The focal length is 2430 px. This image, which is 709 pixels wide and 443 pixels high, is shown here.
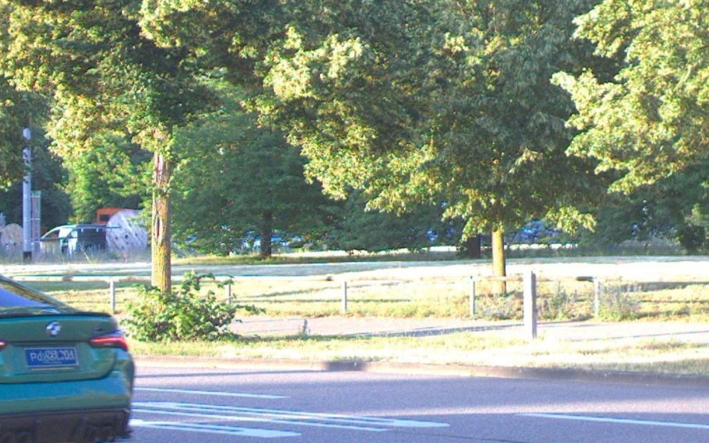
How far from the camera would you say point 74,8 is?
104ft

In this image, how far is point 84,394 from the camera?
13.9m

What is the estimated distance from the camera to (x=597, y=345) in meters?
31.0

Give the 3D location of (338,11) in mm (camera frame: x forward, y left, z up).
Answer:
(32003, 219, 2738)

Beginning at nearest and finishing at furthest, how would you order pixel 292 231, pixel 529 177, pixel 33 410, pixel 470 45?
pixel 33 410 → pixel 470 45 → pixel 529 177 → pixel 292 231

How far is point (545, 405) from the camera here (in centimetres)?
2211

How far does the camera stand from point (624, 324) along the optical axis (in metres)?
35.3

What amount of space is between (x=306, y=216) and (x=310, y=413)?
58257 millimetres

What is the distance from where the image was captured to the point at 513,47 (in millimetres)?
38837

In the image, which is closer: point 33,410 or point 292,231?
point 33,410

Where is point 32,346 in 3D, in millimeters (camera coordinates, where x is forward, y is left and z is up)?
(13897, 1842, -706)

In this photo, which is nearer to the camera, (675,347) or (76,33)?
(675,347)

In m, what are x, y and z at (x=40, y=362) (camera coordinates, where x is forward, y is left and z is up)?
(13.93, 1.80, -0.80)

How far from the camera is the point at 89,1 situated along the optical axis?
3186 centimetres

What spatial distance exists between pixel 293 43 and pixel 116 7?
2602mm

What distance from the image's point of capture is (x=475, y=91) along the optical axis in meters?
33.6

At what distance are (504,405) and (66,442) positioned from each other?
9.04 m

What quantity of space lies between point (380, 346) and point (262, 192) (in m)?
46.0

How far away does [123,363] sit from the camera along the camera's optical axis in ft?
46.6

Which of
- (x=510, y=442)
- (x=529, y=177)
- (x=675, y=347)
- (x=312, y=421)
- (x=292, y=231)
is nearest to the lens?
(x=510, y=442)

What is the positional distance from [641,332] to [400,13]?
5.51m

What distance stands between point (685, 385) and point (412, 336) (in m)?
8.54

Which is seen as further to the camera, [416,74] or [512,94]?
[512,94]
